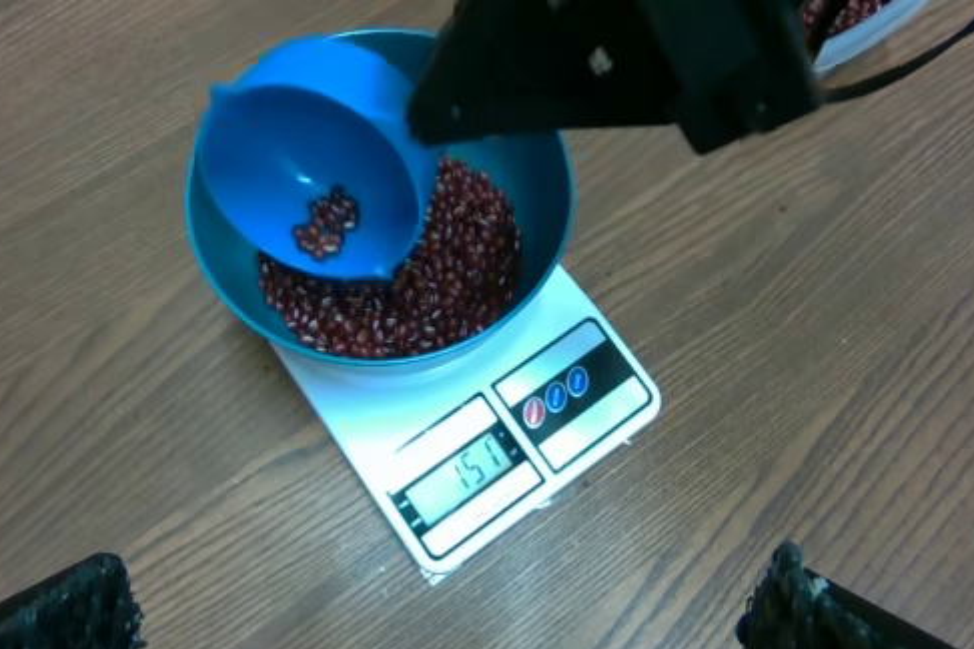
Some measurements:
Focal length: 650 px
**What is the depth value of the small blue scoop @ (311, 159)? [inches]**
Roughly 9.6 in

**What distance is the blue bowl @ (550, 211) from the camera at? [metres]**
Roughly 0.301 m

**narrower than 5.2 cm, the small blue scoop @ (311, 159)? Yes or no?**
No

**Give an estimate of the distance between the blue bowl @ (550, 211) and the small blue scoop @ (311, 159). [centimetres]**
Roughly 11.4 cm

